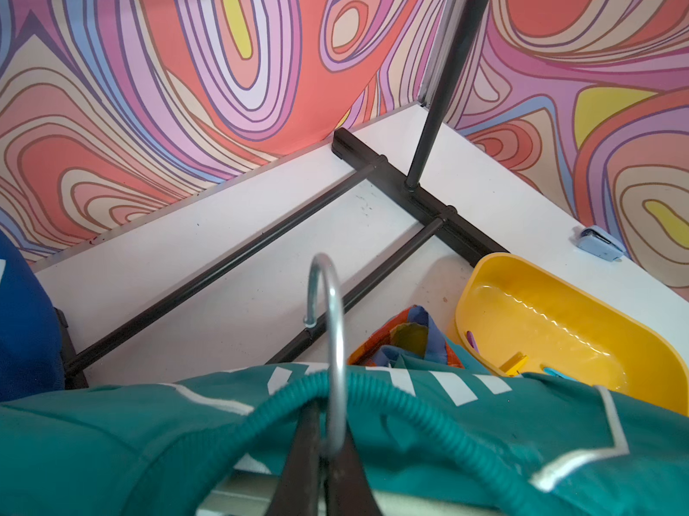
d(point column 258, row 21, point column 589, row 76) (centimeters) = 54.3
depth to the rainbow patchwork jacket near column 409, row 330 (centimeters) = 30.0
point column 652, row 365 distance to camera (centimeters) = 38.9
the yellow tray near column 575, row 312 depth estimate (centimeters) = 42.3
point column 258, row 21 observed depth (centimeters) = 42.4
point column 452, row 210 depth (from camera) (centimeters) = 50.0
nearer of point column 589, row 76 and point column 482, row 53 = point column 589, row 76
